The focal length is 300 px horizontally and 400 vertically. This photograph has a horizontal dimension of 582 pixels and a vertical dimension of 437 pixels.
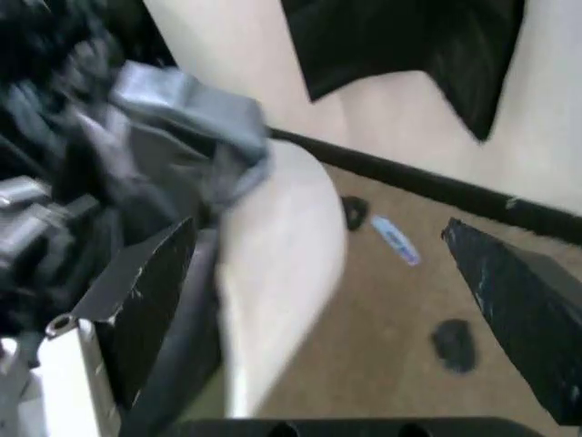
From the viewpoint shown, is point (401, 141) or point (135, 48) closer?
point (401, 141)

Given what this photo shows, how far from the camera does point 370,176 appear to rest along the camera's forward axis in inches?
24.91

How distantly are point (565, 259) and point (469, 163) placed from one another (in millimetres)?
179

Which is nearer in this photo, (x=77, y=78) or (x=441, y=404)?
(x=441, y=404)

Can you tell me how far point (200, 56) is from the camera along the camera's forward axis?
0.700 m

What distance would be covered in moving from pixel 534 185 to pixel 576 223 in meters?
0.075

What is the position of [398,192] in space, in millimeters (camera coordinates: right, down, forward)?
(229, -42, 604)

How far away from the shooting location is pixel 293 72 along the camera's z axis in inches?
22.42

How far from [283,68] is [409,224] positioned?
1.100ft

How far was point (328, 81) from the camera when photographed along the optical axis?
45.8 centimetres

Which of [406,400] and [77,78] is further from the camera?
[77,78]

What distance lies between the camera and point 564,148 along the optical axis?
378 millimetres

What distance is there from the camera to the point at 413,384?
0.459m

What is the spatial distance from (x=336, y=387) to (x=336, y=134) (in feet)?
1.218

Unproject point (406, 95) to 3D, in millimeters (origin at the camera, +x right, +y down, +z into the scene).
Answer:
(190, -149, 468)

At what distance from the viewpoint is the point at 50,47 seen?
29.22 inches

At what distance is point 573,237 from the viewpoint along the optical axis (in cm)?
45.0
